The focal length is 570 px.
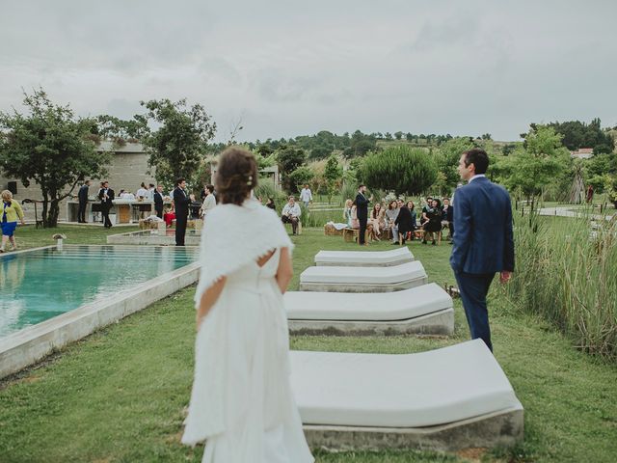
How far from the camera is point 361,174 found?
41.2 m

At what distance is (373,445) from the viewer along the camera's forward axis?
3420 mm

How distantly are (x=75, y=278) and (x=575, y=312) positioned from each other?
28.3 ft

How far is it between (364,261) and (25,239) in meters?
11.7

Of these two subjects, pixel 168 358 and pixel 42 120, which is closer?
pixel 168 358

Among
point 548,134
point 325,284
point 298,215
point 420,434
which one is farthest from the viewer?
point 548,134

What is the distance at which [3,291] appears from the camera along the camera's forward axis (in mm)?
9328

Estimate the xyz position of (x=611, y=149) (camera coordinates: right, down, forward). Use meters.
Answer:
(40.02, -10.88, 75.00)

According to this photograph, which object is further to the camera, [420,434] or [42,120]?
[42,120]

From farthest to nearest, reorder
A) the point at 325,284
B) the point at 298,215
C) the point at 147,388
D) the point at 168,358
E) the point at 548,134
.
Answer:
the point at 548,134 → the point at 298,215 → the point at 325,284 → the point at 168,358 → the point at 147,388

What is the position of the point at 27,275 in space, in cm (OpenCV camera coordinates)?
(-545, 85, 1102)

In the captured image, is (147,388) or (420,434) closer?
(420,434)

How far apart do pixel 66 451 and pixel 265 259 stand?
1.99 m

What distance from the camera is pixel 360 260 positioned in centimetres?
1055

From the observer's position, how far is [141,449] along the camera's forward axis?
3.50 meters

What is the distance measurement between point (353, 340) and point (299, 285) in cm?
330

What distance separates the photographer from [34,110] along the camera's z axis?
20.8 meters

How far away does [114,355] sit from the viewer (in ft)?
18.6

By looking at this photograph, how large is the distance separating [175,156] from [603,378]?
2323 centimetres

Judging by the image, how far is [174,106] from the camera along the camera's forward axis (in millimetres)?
25562

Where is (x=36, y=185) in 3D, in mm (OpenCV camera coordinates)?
(-13151, -2211, 27438)

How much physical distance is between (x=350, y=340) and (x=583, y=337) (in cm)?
241

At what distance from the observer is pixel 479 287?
15.8ft
